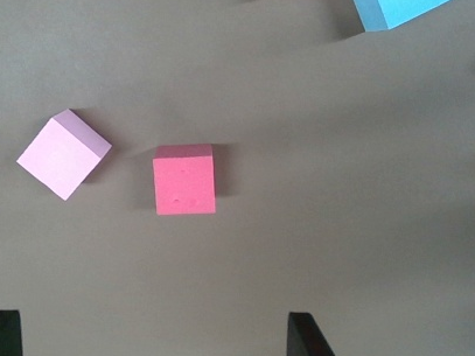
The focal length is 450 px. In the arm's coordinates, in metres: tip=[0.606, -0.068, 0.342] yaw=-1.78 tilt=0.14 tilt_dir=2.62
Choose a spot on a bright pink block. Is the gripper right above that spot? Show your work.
Bright pink block: pixel (182, 167)
Going straight down, the gripper lands at: (184, 164)
Offset right in the picture ≈ -0.001 m
Offset up in the picture ≈ -0.003 m
Picture right, in the arm's axes = (cos(yaw), sin(yaw)) = (cos(-1.78), sin(-1.78)) = (-0.208, -0.978)
Picture up, in the arm's axes = (-sin(yaw), cos(yaw)) = (0.978, -0.208)
Move = offset right * picture right + offset up * picture up = -0.001 * (-0.208, -0.978) + (-0.003) * (0.978, -0.208) = (-0.003, 0.002) m
Goal = tip + move = (0.606, -0.068) + (-0.003, 0.002) = (0.603, -0.066) m
Length of the move = sqrt((-0.003)^2 + 0.002^2) = 0.004 m
Lined up (within 0.02 m)? 0.004 < 0.02, so yes
